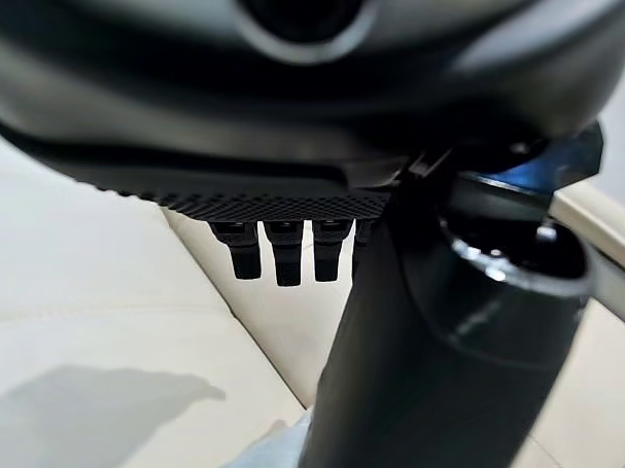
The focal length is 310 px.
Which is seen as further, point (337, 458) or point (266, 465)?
point (266, 465)

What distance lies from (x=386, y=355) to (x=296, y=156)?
4.5 cm

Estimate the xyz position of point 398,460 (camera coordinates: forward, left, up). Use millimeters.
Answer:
(68, -20, -52)

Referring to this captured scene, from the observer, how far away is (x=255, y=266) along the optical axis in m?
0.16

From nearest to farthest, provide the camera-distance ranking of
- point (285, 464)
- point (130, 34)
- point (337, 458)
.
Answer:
1. point (130, 34)
2. point (337, 458)
3. point (285, 464)

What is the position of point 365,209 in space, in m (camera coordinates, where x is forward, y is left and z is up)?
(0.088, -0.015, 0.007)

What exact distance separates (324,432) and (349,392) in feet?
0.07

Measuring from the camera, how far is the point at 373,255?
0.07 m

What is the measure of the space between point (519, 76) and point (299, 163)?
0.132ft

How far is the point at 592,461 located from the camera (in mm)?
285

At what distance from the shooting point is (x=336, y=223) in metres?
0.12

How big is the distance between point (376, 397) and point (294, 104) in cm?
6.2

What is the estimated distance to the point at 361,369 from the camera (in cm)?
7.0

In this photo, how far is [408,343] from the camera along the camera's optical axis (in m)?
0.06

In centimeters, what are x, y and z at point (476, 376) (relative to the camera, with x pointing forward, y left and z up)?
(5.4, -2.9, -2.6)

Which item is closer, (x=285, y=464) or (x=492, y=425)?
(x=492, y=425)

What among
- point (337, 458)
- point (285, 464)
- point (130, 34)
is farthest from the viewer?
point (285, 464)

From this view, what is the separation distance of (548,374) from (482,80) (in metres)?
0.06

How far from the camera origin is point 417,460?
2.63 inches

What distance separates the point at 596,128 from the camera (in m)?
0.06

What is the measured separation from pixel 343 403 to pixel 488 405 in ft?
0.11

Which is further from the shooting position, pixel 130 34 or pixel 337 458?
pixel 337 458

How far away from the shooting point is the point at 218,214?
96 millimetres
